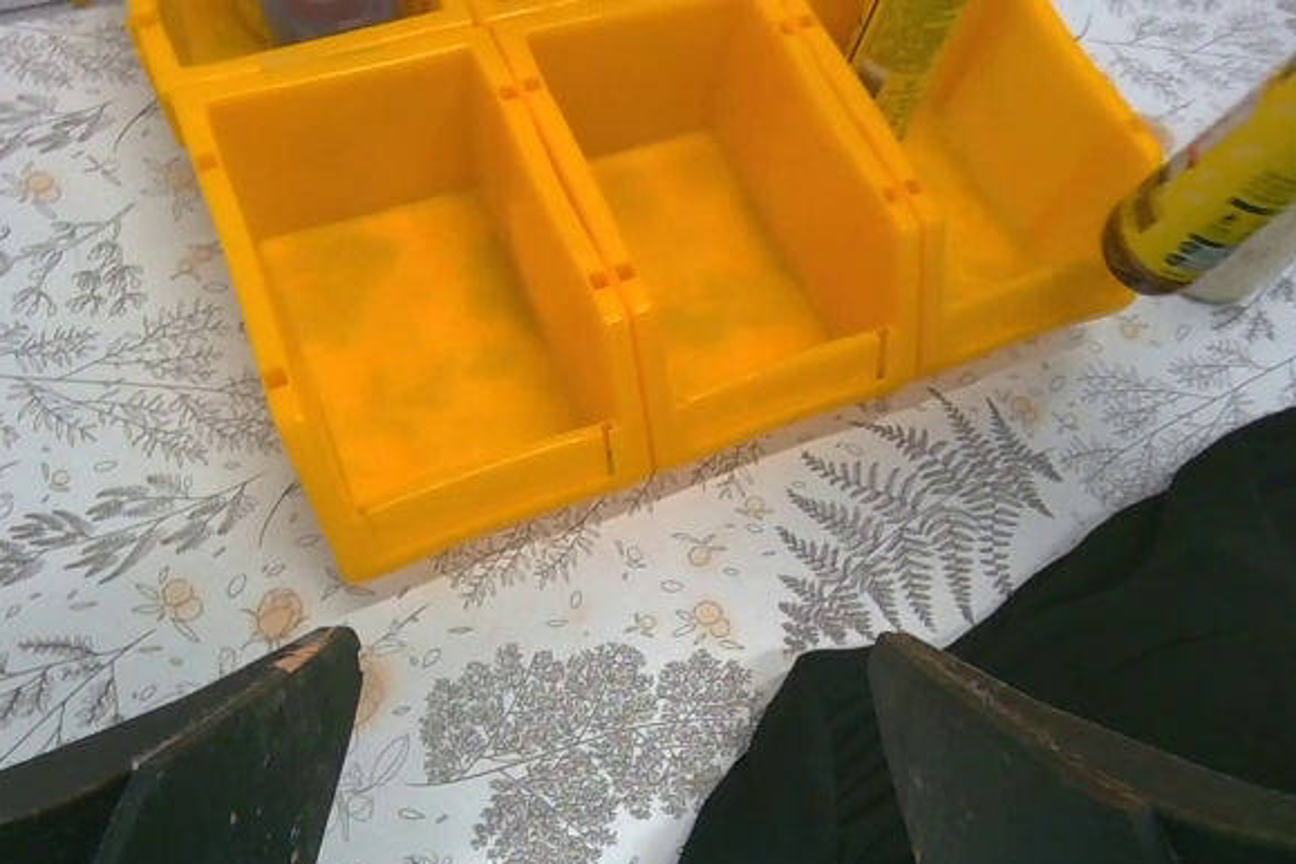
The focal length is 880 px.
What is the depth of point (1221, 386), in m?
0.420
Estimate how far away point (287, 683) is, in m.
0.120
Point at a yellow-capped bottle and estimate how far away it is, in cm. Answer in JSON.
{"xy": [1283, 144], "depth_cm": 26.4}
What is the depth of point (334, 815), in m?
0.309
